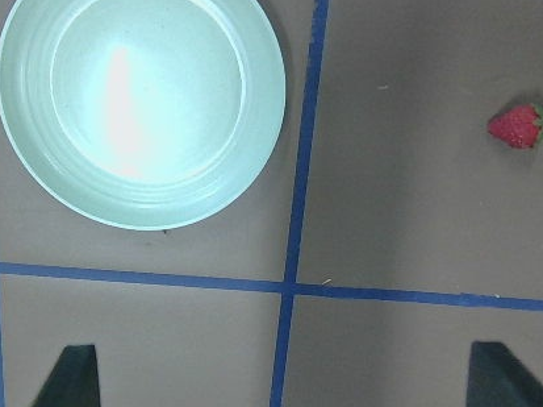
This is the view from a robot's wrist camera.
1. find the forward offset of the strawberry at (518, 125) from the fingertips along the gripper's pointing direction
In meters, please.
0.276 m.
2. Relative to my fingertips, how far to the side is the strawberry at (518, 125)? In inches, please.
Right 6.8 in.
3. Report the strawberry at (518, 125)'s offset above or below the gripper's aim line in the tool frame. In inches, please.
Up 1.5 in.
